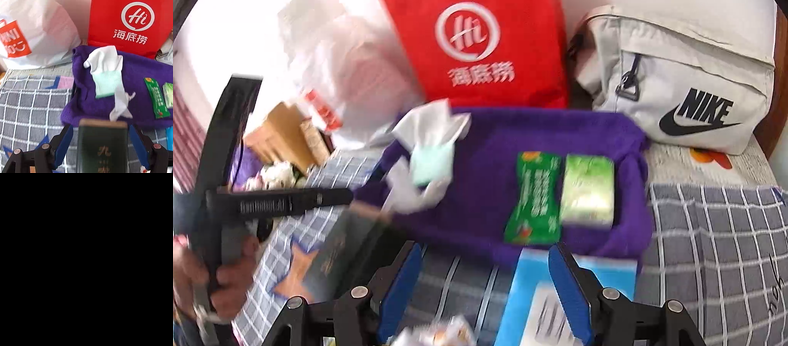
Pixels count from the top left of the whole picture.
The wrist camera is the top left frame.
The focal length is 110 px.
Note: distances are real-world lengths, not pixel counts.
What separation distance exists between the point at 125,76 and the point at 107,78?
0.068m

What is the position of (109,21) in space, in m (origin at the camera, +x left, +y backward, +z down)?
(-0.049, -0.219, -0.163)

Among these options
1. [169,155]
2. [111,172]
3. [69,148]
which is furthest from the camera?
[69,148]

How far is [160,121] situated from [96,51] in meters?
0.208

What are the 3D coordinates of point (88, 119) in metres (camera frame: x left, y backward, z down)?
(-0.003, -0.156, 0.050)

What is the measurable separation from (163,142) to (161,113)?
78 mm

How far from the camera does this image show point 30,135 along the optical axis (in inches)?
7.37

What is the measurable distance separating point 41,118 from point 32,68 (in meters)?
0.146

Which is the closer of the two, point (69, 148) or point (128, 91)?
point (69, 148)

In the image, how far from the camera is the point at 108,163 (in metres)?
0.117

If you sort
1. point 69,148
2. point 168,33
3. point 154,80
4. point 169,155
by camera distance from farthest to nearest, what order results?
1. point 154,80
2. point 168,33
3. point 69,148
4. point 169,155

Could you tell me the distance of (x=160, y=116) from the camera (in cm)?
21.0

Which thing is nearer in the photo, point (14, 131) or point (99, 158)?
point (99, 158)

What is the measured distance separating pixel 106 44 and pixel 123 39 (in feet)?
0.163

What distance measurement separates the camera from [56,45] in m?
0.221

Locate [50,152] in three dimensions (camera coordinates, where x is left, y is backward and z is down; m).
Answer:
(0.030, -0.067, 0.049)

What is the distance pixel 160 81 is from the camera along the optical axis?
27.4cm

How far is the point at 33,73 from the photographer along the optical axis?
0.268 metres

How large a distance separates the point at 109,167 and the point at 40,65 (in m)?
0.269

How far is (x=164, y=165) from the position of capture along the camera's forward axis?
38 millimetres

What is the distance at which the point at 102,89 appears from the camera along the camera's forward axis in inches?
9.20

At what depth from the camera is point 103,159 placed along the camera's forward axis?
0.392 feet

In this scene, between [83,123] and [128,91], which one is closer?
[83,123]
